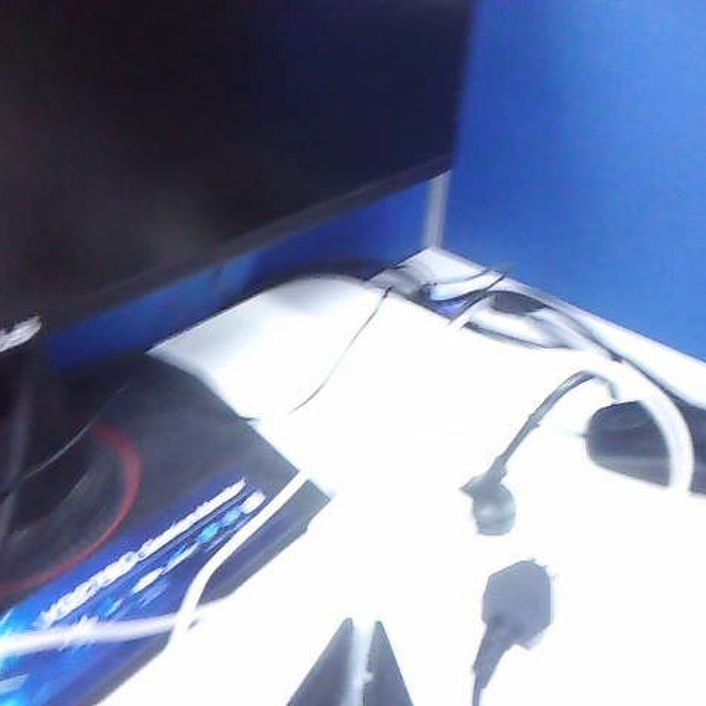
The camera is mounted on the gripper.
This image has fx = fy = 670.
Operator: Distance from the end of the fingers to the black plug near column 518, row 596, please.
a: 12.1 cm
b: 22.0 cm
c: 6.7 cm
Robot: b: 22.0 cm
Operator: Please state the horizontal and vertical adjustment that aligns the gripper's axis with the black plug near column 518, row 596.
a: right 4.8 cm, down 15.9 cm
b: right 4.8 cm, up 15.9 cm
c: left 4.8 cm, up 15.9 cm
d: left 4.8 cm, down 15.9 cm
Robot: a: right 4.8 cm, down 15.9 cm
